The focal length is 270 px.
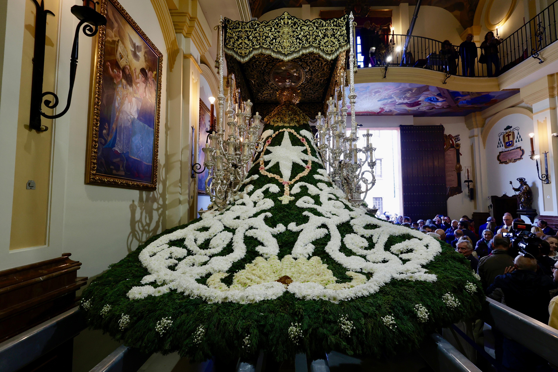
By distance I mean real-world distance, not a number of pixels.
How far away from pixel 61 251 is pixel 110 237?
0.62 meters

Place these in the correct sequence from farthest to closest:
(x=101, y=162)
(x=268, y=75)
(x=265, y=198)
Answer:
(x=268, y=75) > (x=265, y=198) > (x=101, y=162)

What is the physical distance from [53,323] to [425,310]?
1826 mm

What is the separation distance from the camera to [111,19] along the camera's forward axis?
2.33 meters

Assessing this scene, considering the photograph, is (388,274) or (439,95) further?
(439,95)

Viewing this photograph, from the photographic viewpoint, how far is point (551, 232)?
17.2 feet

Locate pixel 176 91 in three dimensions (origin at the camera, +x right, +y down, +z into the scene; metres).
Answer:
(-1.40, -1.28, 3.70)

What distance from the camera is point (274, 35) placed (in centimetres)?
307

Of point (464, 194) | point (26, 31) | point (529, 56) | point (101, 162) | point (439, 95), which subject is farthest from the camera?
point (464, 194)

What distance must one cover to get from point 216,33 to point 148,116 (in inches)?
105

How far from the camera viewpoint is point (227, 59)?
3238 millimetres

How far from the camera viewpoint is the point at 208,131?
3.57 metres

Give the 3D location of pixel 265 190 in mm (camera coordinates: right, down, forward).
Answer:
(-141, 45, 2781)

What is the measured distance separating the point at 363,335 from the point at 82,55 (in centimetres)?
258

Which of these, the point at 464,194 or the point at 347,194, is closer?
the point at 347,194

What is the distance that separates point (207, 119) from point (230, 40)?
7.46ft

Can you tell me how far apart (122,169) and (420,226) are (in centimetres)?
629

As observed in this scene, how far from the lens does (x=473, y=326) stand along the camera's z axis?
2758 millimetres

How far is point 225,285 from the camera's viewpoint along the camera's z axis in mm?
1600

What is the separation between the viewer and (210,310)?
1327mm

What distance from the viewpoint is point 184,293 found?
1.49 metres

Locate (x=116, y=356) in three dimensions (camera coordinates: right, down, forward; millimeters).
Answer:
(-729, 766, 1225)

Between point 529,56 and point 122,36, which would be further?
point 529,56
